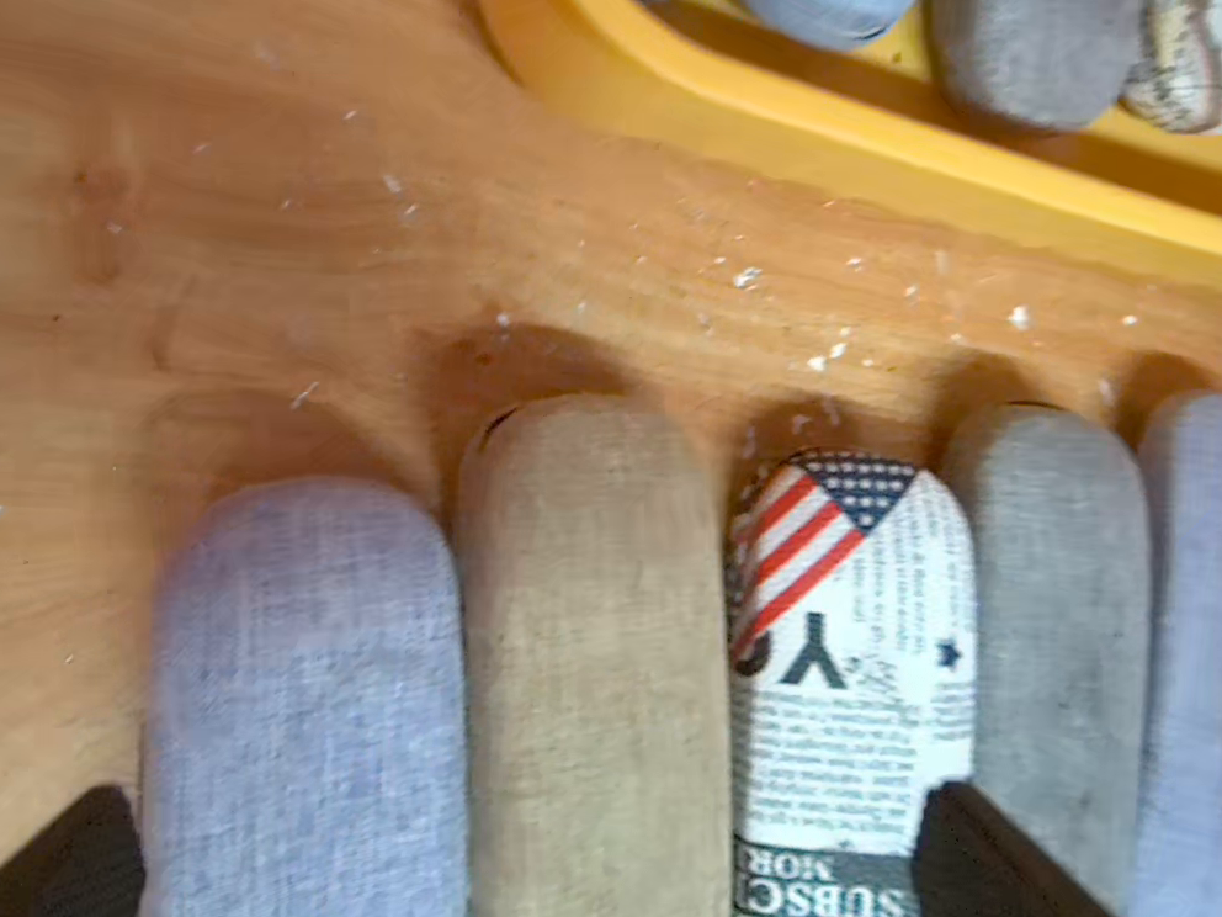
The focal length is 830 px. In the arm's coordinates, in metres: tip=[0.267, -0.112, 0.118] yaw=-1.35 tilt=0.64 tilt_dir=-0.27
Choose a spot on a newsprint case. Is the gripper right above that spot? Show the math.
Newsprint case: at (845, 706)
Where the gripper would land: (391, 663)
Offset right in the image ≈ 0.109 m
Offset up in the image ≈ -0.017 m
Image right, in the arm's axes = (cos(yaw), sin(yaw)) = (cos(-1.35), sin(-1.35)) = (0.219, -0.976)
Image up, in the arm's axes = (-sin(yaw), cos(yaw)) = (0.976, 0.219)
Move = offset right × image right + offset up × image up = 0.109 × (0.219, -0.976) + (-0.017) × (0.976, 0.219) = (0.007, -0.110) m
New position = tip + move = (0.267, -0.112) + (0.007, -0.110) = (0.274, -0.222) m
Length of the move = √(0.007² + (-0.110)²) = 0.110 m
Lined up (within 0.02 m)? 0.110 ≥ 0.02, so no
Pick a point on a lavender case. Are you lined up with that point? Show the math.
Lavender case: at (309, 796)
Where the gripper would land: (391, 663)
Offset right in the image ≈ -0.015 m
Offset up in the image ≈ -0.022 m
Image right, in the arm's axes = (cos(yaw), sin(yaw)) = (cos(-1.35), sin(-1.35)) = (0.219, -0.976)
Image up, in the arm's axes = (-sin(yaw), cos(yaw)) = (0.976, 0.219)
Move = offset right × image right + offset up × image up = -0.015 × (0.219, -0.976) + (-0.022) × (0.976, 0.219) = (-0.025, 0.010) m
New position = tip + move = (0.267, -0.112) + (-0.025, 0.010) = (0.242, -0.102) m
Length of the move = √((-0.025)² + 0.010²) = 0.027 m
Lined up (within 0.02 m)? 0.027 ≥ 0.02, so no
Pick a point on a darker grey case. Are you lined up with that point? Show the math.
Darker grey case: at (1053, 641)
Where the gripper would land: (391, 663)
Offset right in the image ≈ 0.174 m
Offset up in the image ≈ -0.007 m, after correcting for the viewing angle (in raw pixels, the point is above the landing spot)
Image right, in the arm's axes = (cos(yaw), sin(yaw)) = (cos(-1.35), sin(-1.35)) = (0.219, -0.976)
Image up, in the arm's axes = (-sin(yaw), cos(yaw)) = (0.976, 0.219)
Move = offset right × image right + offset up × image up = 0.174 × (0.219, -0.976) + (-0.007) × (0.976, 0.219) = (0.031, -0.171) m
New position = tip + move = (0.267, -0.112) + (0.031, -0.171) = (0.298, -0.283) m
Length of the move = √(0.031² + (-0.171)²) = 0.174 m
Lined up (within 0.02 m)? 0.174 ≥ 0.02, so no
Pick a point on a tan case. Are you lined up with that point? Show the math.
Tan case: at (589, 731)
Where the gripper would land: (391, 663)
Offset right in the image ≈ 0.041 m
Offset up in the image ≈ -0.015 m
Image right, in the arm's axes = (cos(yaw), sin(yaw)) = (cos(-1.35), sin(-1.35)) = (0.219, -0.976)
Image up, in the arm's axes = (-sin(yaw), cos(yaw)) = (0.976, 0.219)
Move = offset right × image right + offset up × image up = 0.041 × (0.219, -0.976) + (-0.015) × (0.976, 0.219) = (-0.006, -0.043) m
New position = tip + move = (0.267, -0.112) + (-0.006, -0.043) = (0.261, -0.155) m
Length of the move = √((-0.006)² + (-0.043)²) = 0.043 m
Lined up (within 0.02 m)? 0.043 ≥ 0.02, so no
